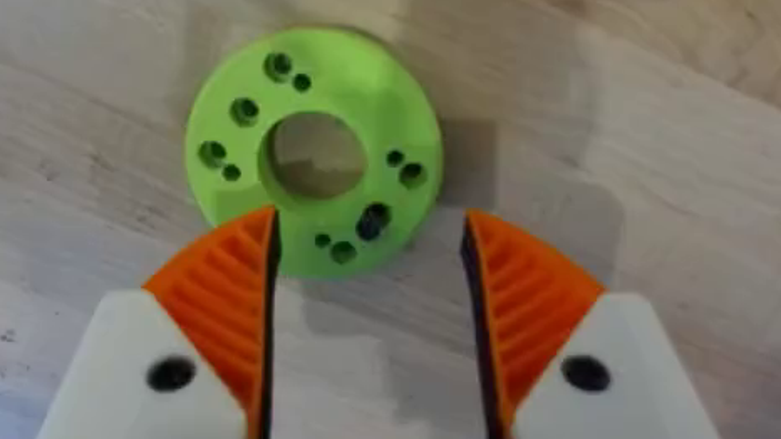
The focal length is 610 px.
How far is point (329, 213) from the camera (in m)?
0.223
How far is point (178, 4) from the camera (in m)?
0.211
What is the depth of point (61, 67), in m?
0.221
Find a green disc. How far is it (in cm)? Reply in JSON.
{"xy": [327, 71], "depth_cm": 19.9}
